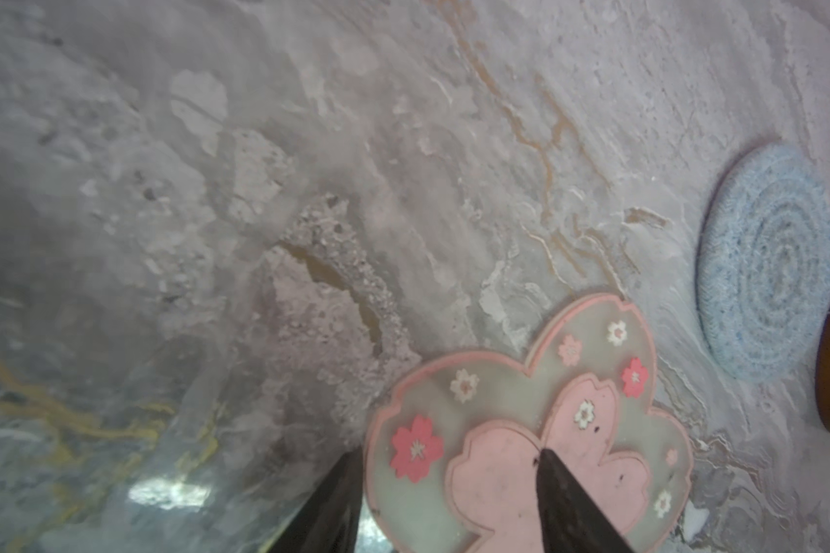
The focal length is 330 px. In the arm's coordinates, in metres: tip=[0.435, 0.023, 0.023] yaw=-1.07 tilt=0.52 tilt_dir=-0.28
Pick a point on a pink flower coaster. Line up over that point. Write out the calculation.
Pink flower coaster: at (478, 410)
Spot straight below the gripper: (432, 445)
Gap right in the image ≈ 0.016 m
Gap up in the image ≈ 0.008 m
Image right, in the arm's axes = (cos(yaw), sin(yaw)) = (cos(-1.07), sin(-1.07)) = (0.480, -0.877)
Image up, in the arm's axes = (-sin(yaw), cos(yaw)) = (0.877, 0.480)
Move = gap right × image right + gap up × image up = 0.016 × (0.480, -0.877) + 0.008 × (0.877, 0.480) = (0.015, -0.010) m
Goal = tip + move = (0.435, 0.023) + (0.015, -0.010) = (0.450, 0.013) m
Distance to move = √(0.015² + (-0.010)²) = 0.018 m
Lined up before the move (within 0.02 m)? 0.018 < 0.02, so yes
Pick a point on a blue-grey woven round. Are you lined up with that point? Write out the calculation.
Blue-grey woven round: at (769, 252)
Spot straight below the gripper: (432, 445)
Gap right in the image ≈ 0.167 m
Gap up in the image ≈ 0.056 m
Image right, in the arm's axes = (cos(yaw), sin(yaw)) = (cos(-1.07), sin(-1.07)) = (0.480, -0.877)
Image up, in the arm's axes = (-sin(yaw), cos(yaw)) = (0.877, 0.480)
Move = gap right × image right + gap up × image up = 0.167 × (0.480, -0.877) + 0.056 × (0.877, 0.480) = (0.129, -0.120) m
Goal = tip + move = (0.435, 0.023) + (0.129, -0.120) = (0.564, -0.097) m
Distance to move = √(0.129² + (-0.120)²) = 0.176 m
Lined up (within 0.02 m)? 0.176 ≥ 0.02, so no
